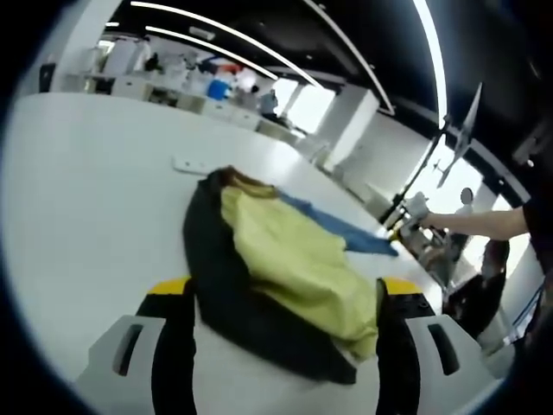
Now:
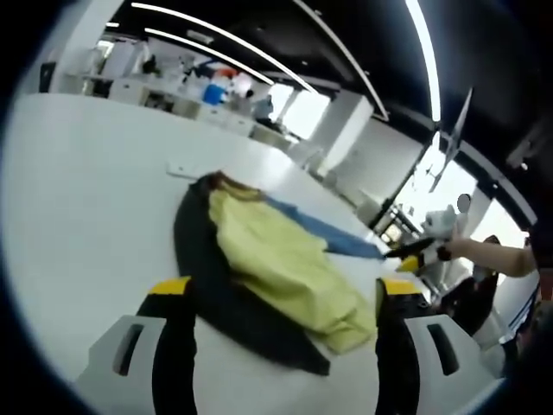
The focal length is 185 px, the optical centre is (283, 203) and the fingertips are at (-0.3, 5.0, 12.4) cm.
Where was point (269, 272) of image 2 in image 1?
[291, 277]
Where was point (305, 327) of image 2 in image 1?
[332, 335]
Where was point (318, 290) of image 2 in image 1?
[344, 294]
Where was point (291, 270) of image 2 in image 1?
[314, 273]
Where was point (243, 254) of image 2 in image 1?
[263, 258]
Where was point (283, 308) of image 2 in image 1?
[307, 314]
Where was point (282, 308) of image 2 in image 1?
[306, 315]
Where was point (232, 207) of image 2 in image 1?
[247, 205]
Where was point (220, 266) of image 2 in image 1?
[238, 272]
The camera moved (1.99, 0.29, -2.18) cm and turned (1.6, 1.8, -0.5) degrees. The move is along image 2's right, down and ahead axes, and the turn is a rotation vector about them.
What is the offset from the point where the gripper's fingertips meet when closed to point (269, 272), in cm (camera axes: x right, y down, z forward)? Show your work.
Match in image 1: (291, 277)
Lens distortion: too large to triangulate
Depth by eye ≈ 19.3 cm
Right of the camera ≈ -1.6 cm
Down from the camera ≈ 7.6 cm
From the fingertips = (right, down, depth) − fingertips = (-1.6, 7.6, 19.3) − (-0.3, 5.0, 12.4) = (-1.3, 2.6, 6.9) cm
Between the fingers? no
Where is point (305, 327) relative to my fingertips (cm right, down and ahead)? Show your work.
Match in image 1: (332, 335)
Lens distortion: too large to triangulate
Depth by eye ≈ 17.2 cm
Right of the camera ≈ 2.4 cm
Down from the camera ≈ 13.9 cm
From the fingertips = (right, down, depth) − fingertips = (2.4, 13.9, 17.2) − (-0.3, 5.0, 12.4) = (2.7, 8.9, 4.8) cm
Between the fingers? no
